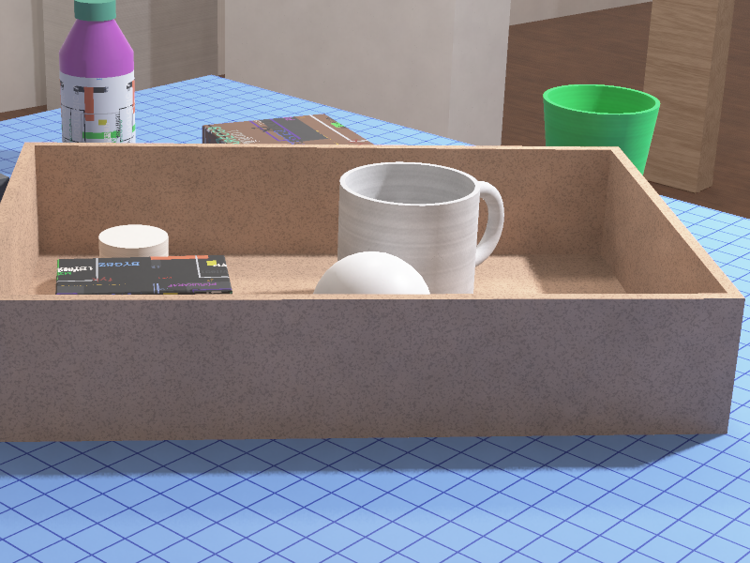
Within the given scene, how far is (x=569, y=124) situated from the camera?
1.025 m

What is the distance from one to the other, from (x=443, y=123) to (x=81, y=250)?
6.313 feet

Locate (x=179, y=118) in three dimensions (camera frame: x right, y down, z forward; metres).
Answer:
(-0.165, -0.137, 1.303)

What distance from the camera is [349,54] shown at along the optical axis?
297.9 centimetres

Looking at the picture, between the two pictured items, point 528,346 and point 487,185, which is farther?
point 487,185

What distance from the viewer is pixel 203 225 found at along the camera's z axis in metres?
0.991

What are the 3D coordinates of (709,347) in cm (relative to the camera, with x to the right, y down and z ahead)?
(16.7, 3.3, 77.3)

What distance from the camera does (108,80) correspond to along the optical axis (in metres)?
1.120

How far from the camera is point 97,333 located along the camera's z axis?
739mm

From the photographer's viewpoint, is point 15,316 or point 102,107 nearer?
point 15,316

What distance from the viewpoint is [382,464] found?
0.748 m

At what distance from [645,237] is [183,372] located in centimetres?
31.3

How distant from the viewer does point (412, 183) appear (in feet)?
3.063

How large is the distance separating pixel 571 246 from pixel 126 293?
0.355 metres

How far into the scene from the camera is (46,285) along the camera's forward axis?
93.8 centimetres

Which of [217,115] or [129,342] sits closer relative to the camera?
[129,342]

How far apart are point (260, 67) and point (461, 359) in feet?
8.029

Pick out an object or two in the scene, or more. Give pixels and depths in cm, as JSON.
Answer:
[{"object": "bottle", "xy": [97, 77], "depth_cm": 111.6}]
